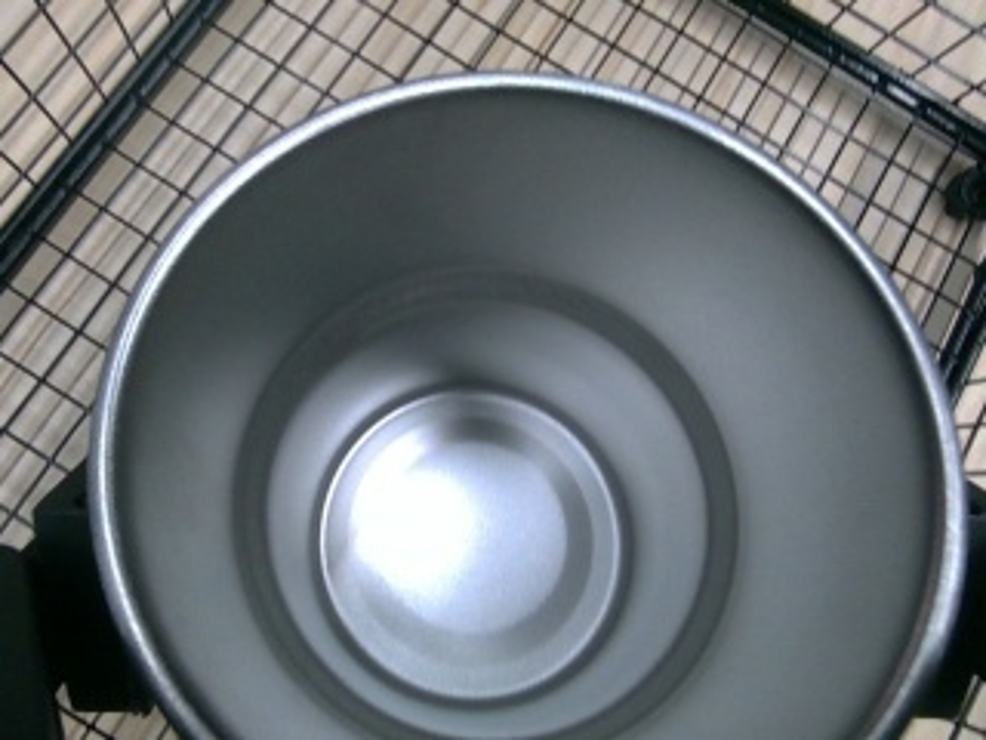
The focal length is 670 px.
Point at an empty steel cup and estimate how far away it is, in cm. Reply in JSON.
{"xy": [482, 522], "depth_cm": 10.1}
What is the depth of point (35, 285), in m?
0.16
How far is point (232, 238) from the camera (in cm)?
6.2
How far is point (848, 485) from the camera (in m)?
0.06
